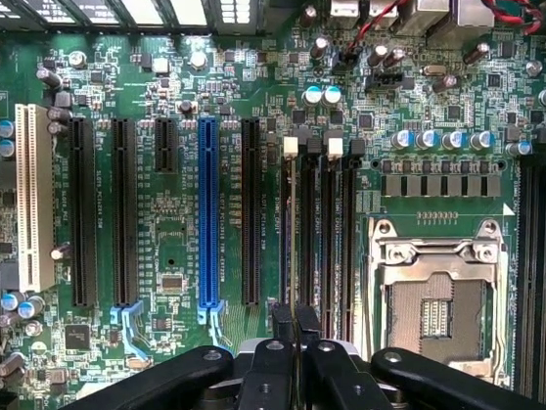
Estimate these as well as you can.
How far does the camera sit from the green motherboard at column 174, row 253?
191 millimetres

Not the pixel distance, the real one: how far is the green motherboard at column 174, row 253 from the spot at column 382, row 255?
105 millimetres

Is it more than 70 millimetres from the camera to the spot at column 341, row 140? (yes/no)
Yes

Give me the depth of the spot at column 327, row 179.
192 millimetres

